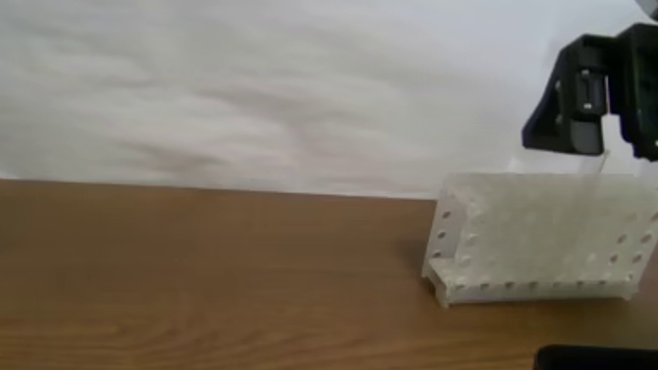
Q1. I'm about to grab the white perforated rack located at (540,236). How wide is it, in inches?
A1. 4 inches

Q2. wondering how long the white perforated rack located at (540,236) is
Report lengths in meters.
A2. 0.18 meters

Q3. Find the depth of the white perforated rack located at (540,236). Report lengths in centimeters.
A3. 44 centimeters

